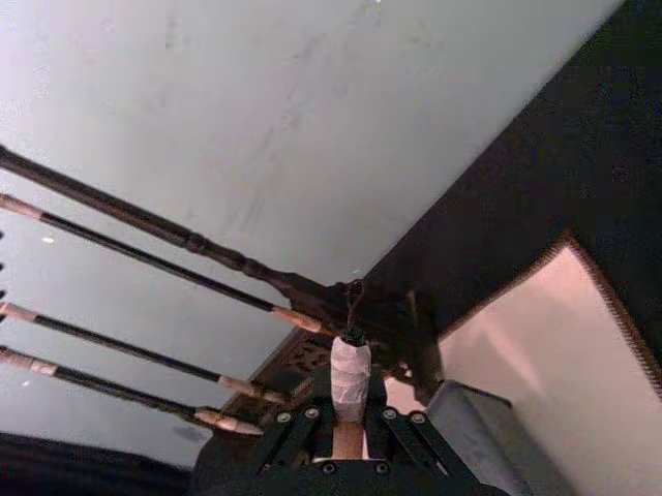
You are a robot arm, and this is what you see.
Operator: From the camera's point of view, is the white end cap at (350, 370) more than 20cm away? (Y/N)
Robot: N
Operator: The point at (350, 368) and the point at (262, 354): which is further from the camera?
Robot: the point at (262, 354)
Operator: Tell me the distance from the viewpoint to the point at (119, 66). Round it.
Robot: 35cm
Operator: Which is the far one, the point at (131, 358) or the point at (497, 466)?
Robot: the point at (131, 358)
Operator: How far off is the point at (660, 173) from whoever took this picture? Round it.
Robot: 22cm
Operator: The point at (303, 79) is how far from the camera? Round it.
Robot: 35cm
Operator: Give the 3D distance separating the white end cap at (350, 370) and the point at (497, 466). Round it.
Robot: 10cm
